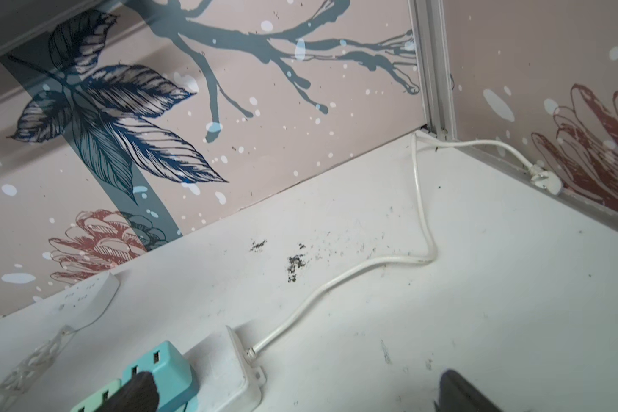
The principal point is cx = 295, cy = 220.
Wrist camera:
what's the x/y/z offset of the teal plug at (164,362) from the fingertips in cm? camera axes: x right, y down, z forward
(-10.2, 5.2, 12.7)

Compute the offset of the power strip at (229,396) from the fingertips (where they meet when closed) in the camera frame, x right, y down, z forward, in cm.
(-5.4, 8.2, 13.6)

